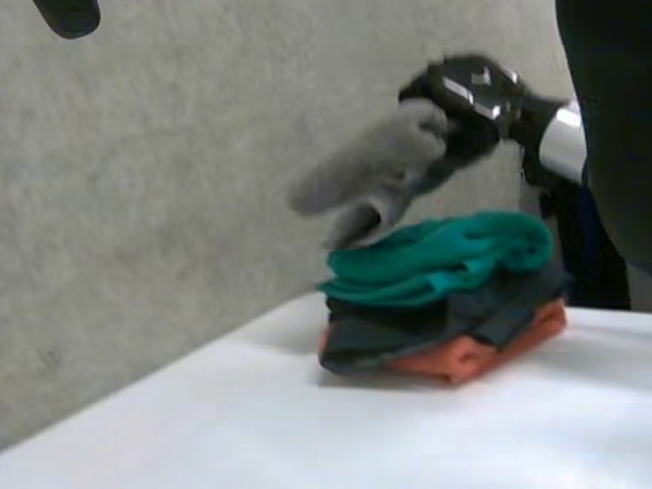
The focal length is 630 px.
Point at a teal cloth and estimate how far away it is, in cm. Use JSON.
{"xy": [433, 259], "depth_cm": 60.9}
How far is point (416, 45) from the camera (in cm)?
134.4
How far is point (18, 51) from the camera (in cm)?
69.3
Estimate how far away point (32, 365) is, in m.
0.688
